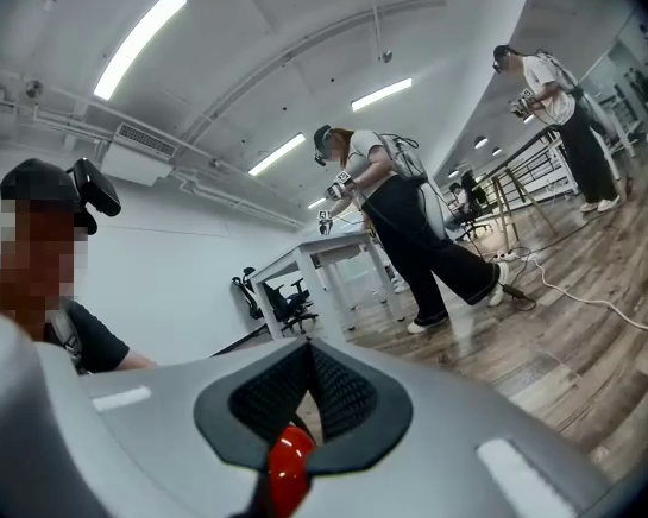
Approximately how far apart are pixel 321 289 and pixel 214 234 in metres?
3.263

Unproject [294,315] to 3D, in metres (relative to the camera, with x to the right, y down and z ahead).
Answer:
(-0.407, 0.791, 2.417)

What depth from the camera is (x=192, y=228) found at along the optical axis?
2.710m

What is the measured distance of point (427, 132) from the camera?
4391 mm

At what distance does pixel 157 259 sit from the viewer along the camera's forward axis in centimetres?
194.1

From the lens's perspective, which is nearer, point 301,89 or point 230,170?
point 301,89

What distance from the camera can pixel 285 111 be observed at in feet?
9.168

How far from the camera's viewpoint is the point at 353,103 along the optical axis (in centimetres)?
232.5

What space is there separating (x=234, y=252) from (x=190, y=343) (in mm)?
2048

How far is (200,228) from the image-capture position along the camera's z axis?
2.891m

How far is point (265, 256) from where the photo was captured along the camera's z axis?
4.472 meters

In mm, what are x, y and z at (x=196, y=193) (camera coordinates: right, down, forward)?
(-2236, -1162, 2605)

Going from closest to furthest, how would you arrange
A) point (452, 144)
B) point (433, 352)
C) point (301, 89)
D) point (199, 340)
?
point (433, 352)
point (199, 340)
point (301, 89)
point (452, 144)

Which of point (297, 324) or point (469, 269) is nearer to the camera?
point (469, 269)

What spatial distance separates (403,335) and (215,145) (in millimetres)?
4124

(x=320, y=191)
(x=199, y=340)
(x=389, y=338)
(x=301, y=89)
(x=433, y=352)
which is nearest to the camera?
(x=433, y=352)

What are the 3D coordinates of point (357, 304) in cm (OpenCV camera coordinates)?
(48.4, 66.2, 254.6)

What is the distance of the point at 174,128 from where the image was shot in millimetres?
1822

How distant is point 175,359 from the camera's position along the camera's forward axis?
166.8 centimetres

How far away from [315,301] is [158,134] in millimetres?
3004

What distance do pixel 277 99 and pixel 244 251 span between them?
3.177m

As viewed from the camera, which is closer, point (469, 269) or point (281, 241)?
point (469, 269)

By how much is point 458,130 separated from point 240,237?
229.64 inches
